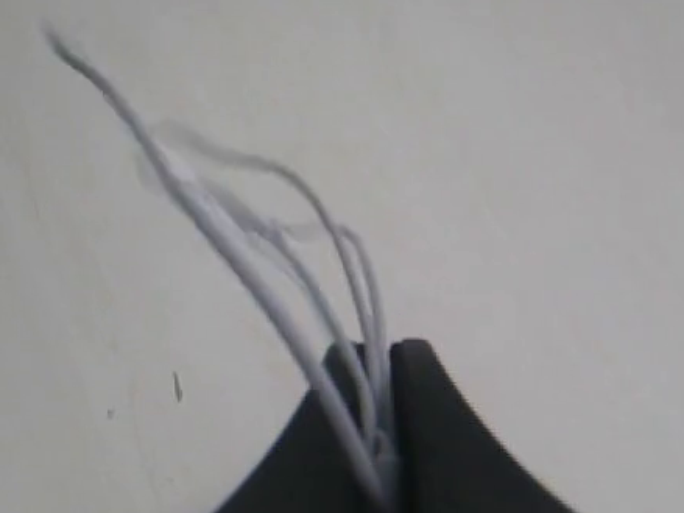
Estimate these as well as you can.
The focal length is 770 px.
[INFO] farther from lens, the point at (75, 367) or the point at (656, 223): the point at (656, 223)
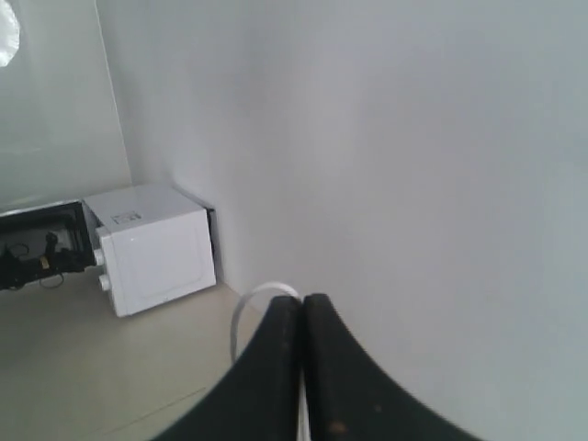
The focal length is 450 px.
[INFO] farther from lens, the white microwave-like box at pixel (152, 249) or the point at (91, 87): the point at (91, 87)
